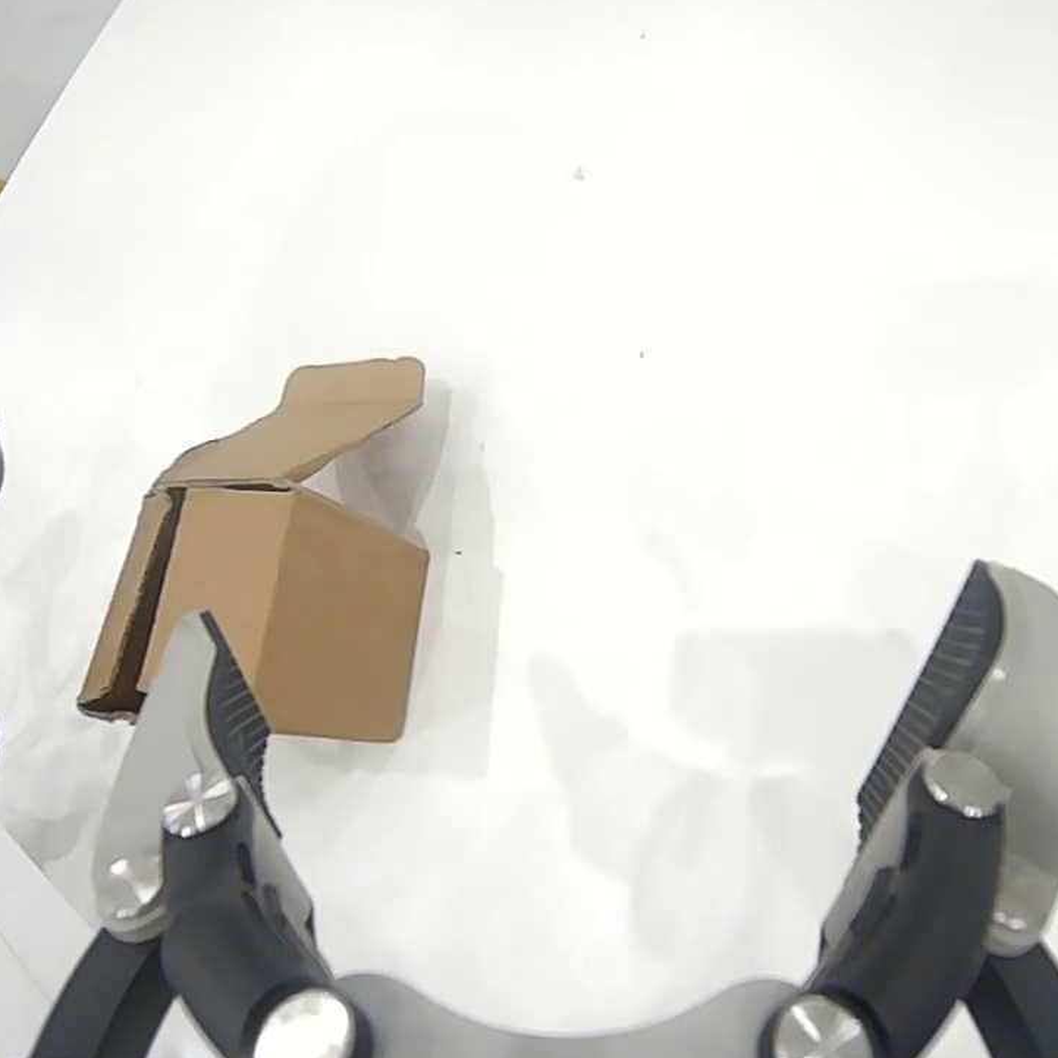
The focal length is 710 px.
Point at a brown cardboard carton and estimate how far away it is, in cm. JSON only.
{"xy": [316, 596], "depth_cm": 24.7}
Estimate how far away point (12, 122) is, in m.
2.040
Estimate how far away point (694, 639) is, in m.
0.252
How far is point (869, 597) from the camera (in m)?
0.235
